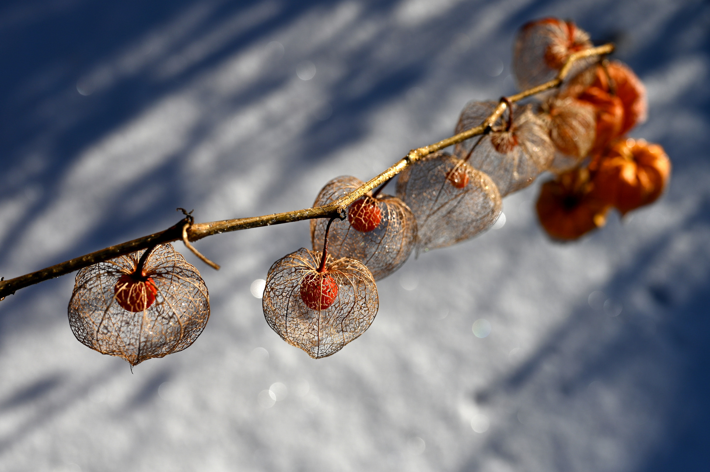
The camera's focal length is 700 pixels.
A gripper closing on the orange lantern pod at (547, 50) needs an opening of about 1.6 inches.
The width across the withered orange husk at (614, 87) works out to 1.6 inches.
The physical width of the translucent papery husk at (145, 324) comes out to 1.9 inches.
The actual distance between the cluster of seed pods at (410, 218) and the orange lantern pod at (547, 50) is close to 5.2 inches.
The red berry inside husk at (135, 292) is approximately 0.6 inches in width.
